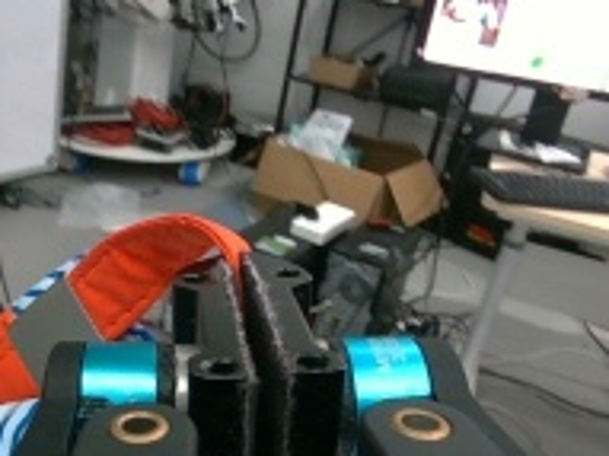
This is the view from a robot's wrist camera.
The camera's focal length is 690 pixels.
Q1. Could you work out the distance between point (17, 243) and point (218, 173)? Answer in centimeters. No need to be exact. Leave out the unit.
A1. 120

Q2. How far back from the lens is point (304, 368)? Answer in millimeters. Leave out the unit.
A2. 83

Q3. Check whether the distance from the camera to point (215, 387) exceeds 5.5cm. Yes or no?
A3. yes

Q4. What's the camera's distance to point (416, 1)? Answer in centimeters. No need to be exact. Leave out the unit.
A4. 296

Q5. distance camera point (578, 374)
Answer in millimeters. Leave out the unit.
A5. 2174

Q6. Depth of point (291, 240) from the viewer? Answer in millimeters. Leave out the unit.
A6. 1711

